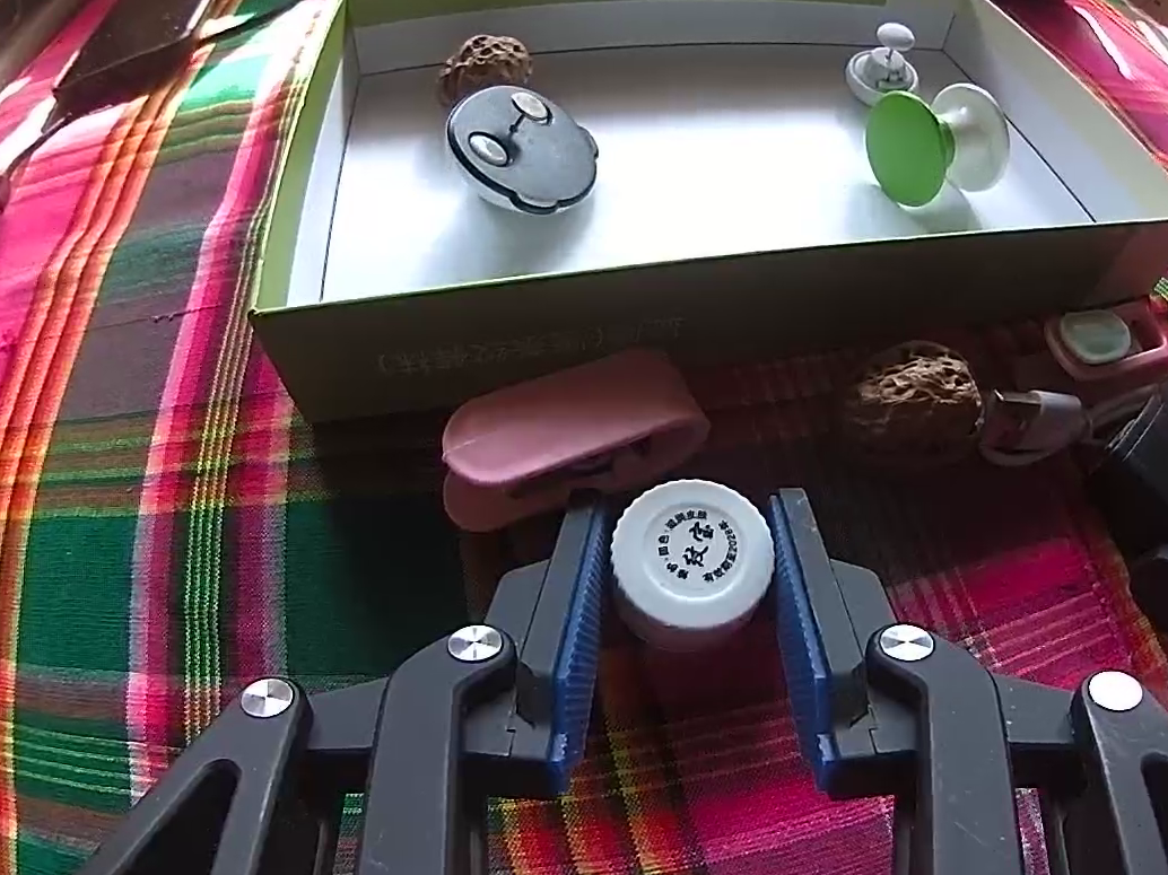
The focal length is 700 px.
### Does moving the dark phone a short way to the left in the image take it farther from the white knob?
yes

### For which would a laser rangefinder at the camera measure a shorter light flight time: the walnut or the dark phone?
the walnut

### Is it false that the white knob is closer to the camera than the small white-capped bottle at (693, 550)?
yes

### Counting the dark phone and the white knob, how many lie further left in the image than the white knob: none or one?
one

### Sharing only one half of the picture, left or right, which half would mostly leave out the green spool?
left

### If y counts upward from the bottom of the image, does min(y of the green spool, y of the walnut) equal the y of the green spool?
no

